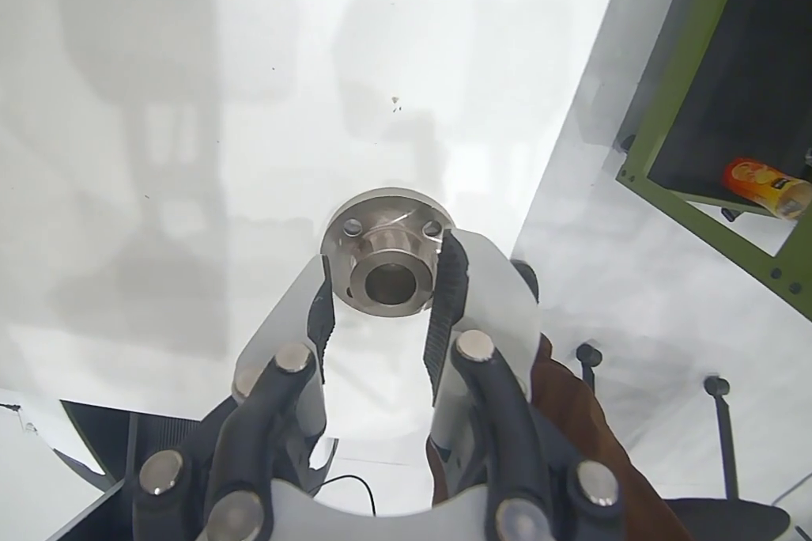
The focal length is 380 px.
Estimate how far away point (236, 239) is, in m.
0.15
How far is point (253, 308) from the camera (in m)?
0.17
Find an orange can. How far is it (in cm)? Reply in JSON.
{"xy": [764, 182], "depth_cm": 58.4}
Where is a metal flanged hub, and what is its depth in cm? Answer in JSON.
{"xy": [386, 260], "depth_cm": 13.2}
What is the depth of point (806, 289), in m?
0.35
